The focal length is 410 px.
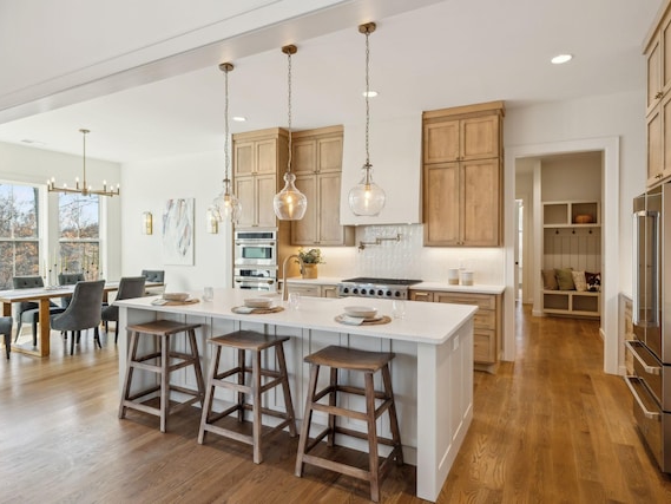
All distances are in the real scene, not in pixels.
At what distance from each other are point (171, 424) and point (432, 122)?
4010mm

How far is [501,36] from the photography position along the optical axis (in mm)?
3041

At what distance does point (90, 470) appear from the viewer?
2.42 meters

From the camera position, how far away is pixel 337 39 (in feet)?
10.1

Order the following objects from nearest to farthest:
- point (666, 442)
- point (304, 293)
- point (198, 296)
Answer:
point (666, 442) → point (198, 296) → point (304, 293)

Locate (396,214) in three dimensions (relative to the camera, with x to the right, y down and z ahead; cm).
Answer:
(73, -45, 492)

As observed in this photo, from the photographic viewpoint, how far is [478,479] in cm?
235

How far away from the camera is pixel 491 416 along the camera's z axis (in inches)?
127

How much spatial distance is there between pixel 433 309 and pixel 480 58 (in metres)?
2.12

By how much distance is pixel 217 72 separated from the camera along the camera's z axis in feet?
12.1

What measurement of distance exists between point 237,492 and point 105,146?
607 centimetres

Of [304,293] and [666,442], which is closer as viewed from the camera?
[666,442]

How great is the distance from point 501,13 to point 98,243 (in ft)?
24.3

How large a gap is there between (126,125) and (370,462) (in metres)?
5.09

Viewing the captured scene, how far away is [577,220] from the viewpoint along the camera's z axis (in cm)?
743

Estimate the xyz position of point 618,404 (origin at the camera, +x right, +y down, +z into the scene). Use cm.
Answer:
(236, 127, 345)

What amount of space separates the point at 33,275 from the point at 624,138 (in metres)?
8.09

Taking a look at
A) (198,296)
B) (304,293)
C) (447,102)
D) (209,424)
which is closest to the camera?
(209,424)

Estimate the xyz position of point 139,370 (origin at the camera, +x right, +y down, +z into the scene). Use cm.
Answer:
(-164, 99, 347)

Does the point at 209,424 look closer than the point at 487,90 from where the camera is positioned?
Yes

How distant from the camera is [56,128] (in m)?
5.43

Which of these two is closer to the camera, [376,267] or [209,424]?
[209,424]

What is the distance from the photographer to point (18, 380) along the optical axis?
4.00 m
